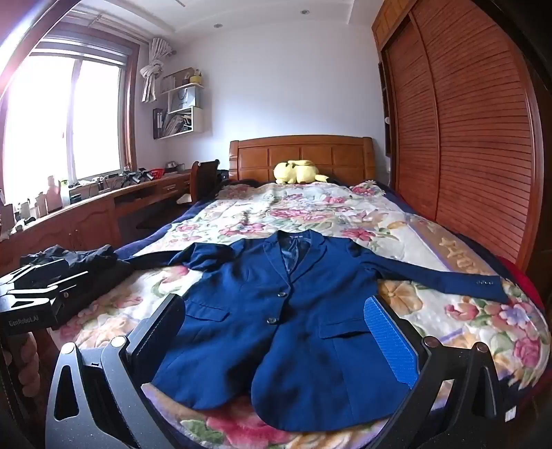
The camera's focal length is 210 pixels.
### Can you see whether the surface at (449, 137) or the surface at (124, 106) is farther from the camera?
surface at (124, 106)

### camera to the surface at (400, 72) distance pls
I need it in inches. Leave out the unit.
37.1

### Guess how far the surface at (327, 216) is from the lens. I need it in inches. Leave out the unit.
39.5

